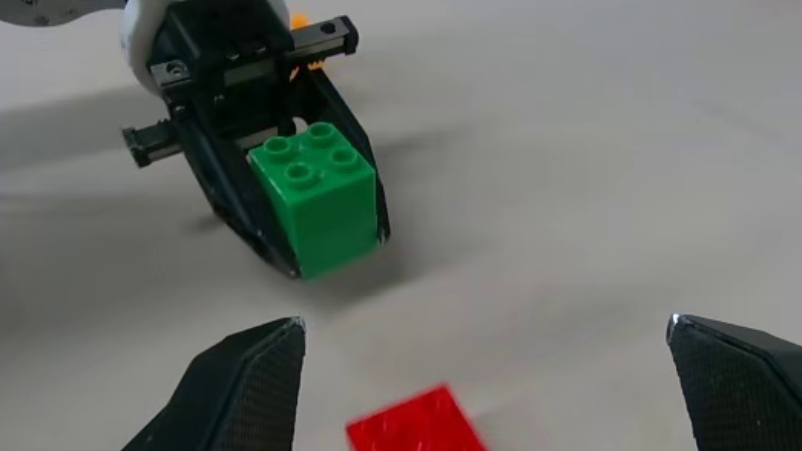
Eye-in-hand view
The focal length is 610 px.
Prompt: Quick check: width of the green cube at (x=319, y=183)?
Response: 3.4 cm.

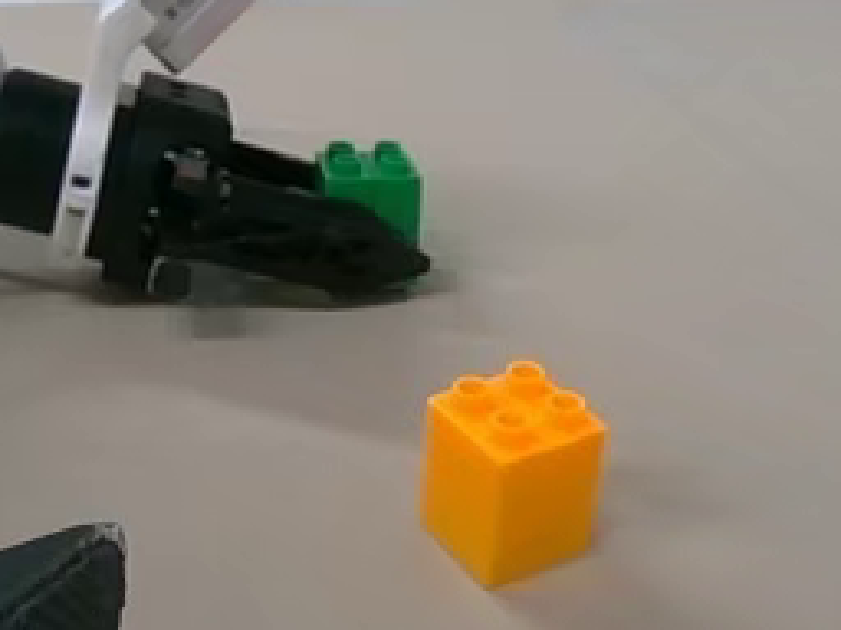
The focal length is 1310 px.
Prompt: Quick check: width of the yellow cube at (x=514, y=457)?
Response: 4.1 cm.

